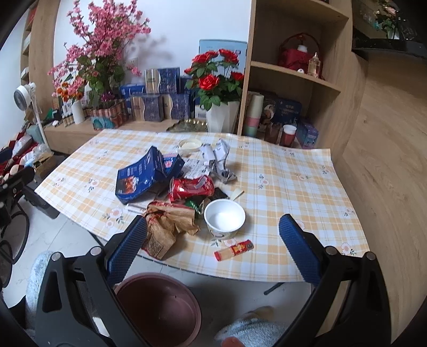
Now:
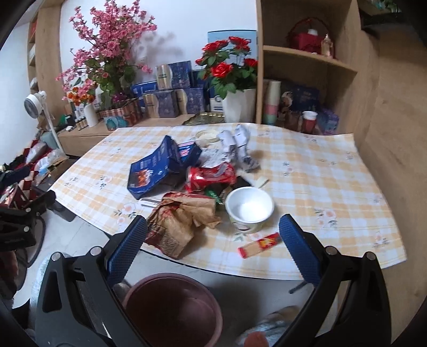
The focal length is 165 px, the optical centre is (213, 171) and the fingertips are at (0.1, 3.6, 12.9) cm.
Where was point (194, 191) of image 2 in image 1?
[176, 200]
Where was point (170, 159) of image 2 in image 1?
[156, 171]
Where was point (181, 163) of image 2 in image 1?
[165, 175]
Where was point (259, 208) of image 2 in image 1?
[232, 219]
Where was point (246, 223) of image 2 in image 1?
[221, 231]
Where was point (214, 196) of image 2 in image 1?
[194, 206]
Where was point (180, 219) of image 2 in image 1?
[164, 226]
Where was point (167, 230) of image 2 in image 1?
[153, 235]
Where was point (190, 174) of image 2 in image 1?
[173, 185]
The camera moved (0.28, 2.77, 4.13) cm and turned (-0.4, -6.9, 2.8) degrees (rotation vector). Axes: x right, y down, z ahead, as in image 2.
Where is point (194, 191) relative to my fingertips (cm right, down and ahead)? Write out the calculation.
Same point in image 1: (176, 200)
Lens distortion: small
Without the rotation = (176, 200) rotated by (0.4, 6.9, -2.8) degrees = (198, 200)
Shift in y = 200 - 191 = 9 px, too small to triangulate
Depth by eye ≈ 35.6 cm
Right of the camera ≈ -4.3 cm
Down from the camera ≈ 4.5 cm
From the fingertips = (right, down, depth) - fingertips = (-4.3, 4.5, 35.6) - (0.1, 3.6, 12.9) = (-4.4, 0.9, 22.7) cm
Is that point where the fingertips would close? no
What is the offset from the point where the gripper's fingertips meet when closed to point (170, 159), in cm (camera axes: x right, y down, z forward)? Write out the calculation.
Same point in image 1: (156, 171)
Lens distortion: too large to triangulate
Depth by eye ≈ 34.1 cm
Right of the camera ≈ -9.2 cm
Down from the camera ≈ -2.5 cm
From the fingertips = (right, down, depth) - fingertips = (-9.2, -2.5, 34.1) - (0.1, 3.6, 12.9) = (-9.3, -6.1, 21.2) cm
Is that point where the fingertips would close? no
